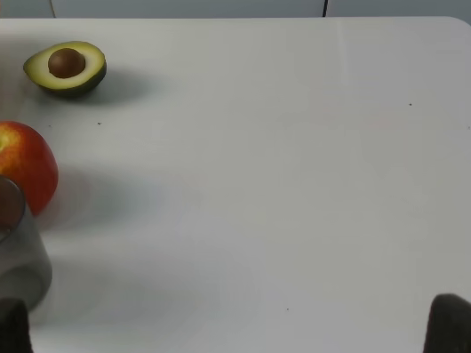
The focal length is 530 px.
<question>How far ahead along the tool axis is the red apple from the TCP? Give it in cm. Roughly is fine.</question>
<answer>Approx. 30 centimetres.</answer>
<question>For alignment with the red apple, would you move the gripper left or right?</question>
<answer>Left for the red apple.</answer>
